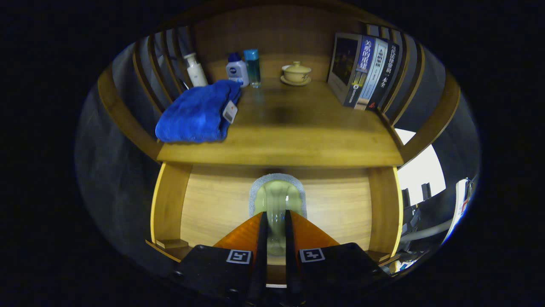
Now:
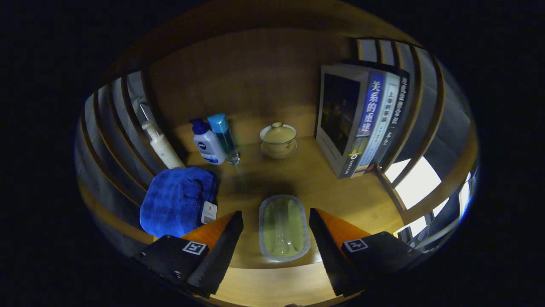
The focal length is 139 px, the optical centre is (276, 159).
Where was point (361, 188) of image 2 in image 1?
[363, 117]
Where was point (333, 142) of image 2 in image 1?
[340, 79]
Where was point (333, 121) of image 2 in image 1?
[341, 65]
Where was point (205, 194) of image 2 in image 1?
[231, 95]
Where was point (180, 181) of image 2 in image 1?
[212, 86]
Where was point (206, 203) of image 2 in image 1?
[230, 102]
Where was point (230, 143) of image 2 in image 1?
[257, 70]
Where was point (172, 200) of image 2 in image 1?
[200, 100]
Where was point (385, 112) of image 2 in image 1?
[378, 60]
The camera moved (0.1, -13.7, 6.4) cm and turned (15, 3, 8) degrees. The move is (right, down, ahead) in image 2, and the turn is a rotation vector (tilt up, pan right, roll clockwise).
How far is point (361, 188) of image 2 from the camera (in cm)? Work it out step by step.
Match in image 1: (363, 117)
Lens distortion: too large to triangulate
Depth ≈ 25.6 cm
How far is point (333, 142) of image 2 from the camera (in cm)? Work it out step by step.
Match in image 1: (340, 79)
Lens distortion: too large to triangulate
Depth ≈ 28.7 cm
